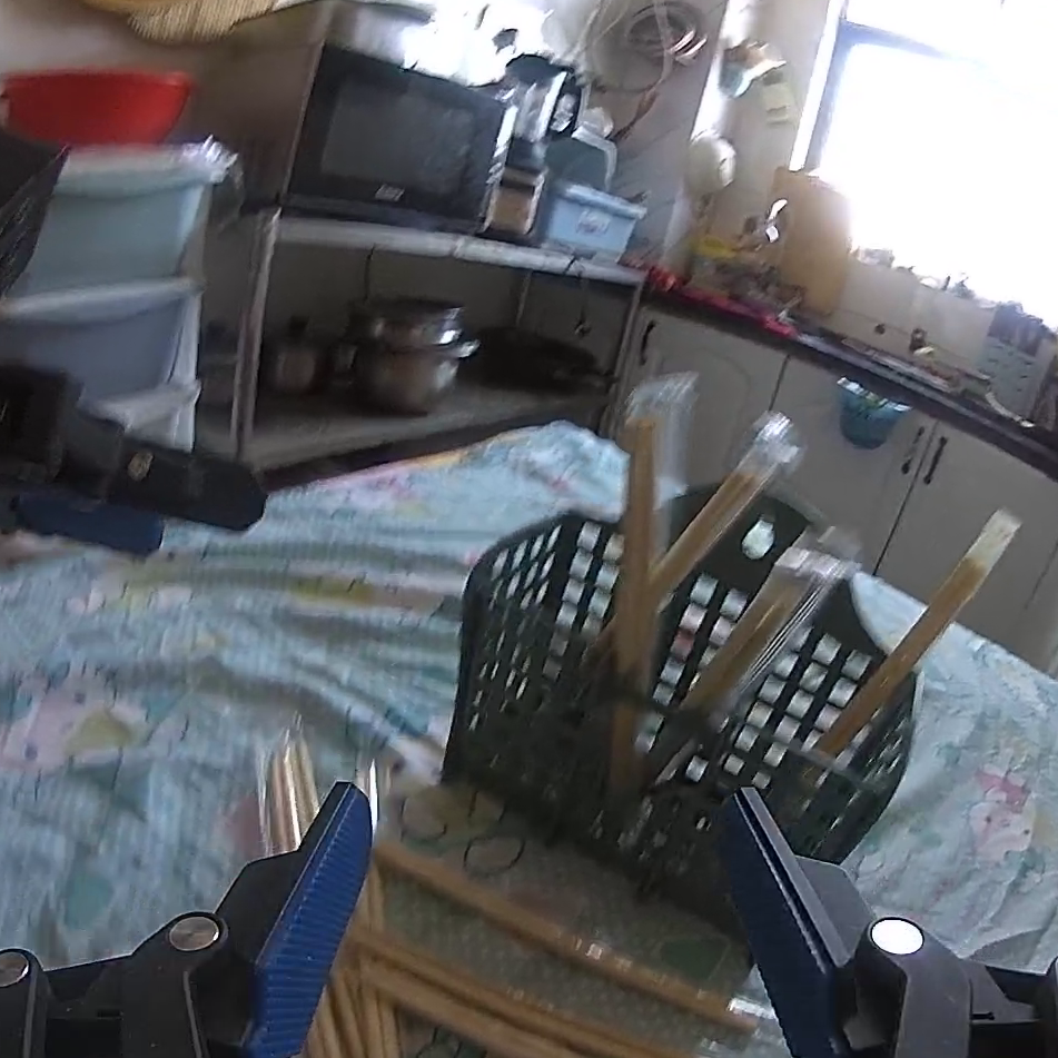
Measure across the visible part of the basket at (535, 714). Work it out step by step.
Physical size ≈ 17.1 cm
Edges: (590, 853), (781, 501)
Size in pixels = √((781 − 590)² + (853 − 501)²) = 400 px
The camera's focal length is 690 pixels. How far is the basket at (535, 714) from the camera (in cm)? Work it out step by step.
Depth = focal length × physical size / size in pixels = 690 × 17.1 / 400 = 29.5 cm
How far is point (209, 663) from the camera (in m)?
0.341
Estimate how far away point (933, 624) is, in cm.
24.7
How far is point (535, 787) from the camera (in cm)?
29.4
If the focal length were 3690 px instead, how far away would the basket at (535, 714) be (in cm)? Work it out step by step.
Depth = focal length × physical size / size in pixels = 3690 × 17.1 / 400 = 157.7 cm
